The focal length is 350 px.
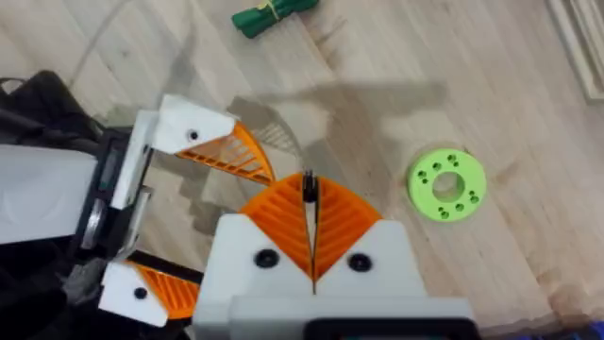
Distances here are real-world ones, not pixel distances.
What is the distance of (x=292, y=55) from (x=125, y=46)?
7.87 inches

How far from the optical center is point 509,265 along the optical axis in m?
0.443

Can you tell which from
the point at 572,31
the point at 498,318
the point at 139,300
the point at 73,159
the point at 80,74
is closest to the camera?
the point at 73,159

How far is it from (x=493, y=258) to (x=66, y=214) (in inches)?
18.11

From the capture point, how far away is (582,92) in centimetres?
39.8

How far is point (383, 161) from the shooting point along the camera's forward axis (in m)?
0.424

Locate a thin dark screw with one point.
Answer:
(309, 187)

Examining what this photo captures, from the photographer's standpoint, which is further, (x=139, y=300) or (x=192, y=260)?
(x=192, y=260)

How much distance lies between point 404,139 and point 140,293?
1.043 ft

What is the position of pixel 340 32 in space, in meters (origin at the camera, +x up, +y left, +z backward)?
(0.153, -0.039, -0.398)

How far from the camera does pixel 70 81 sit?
425mm

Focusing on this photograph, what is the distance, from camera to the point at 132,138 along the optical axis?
0.232 meters

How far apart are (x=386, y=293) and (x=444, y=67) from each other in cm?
35.0

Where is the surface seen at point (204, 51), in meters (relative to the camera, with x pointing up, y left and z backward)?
(0.135, 0.121, -0.409)

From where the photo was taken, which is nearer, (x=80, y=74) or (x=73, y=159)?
(x=73, y=159)

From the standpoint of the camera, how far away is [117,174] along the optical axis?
23.6 centimetres

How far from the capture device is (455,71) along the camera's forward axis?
1.315 ft

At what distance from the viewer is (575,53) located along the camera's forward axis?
1.256 ft
